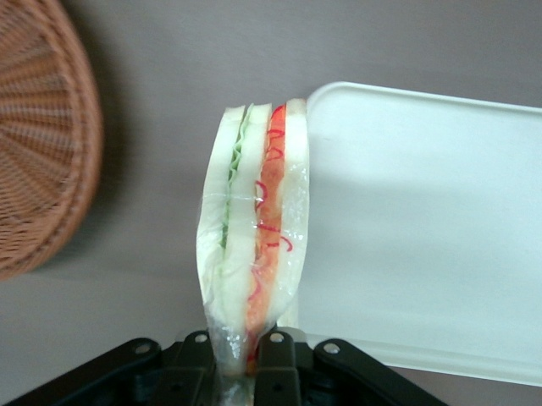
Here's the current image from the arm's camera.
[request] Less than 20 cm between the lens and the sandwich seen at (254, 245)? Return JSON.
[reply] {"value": true}
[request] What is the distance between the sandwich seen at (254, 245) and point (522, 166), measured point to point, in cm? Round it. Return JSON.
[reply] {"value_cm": 28}
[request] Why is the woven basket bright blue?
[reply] It isn't blue; it's brown.
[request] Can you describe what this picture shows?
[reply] A black gripper holds a plastic-wrapped sandwich over a grey surface, with a white tray on the right and a brown woven basket on the left.
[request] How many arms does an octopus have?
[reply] Eight
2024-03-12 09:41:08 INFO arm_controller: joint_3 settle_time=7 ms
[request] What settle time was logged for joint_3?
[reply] 7 ms
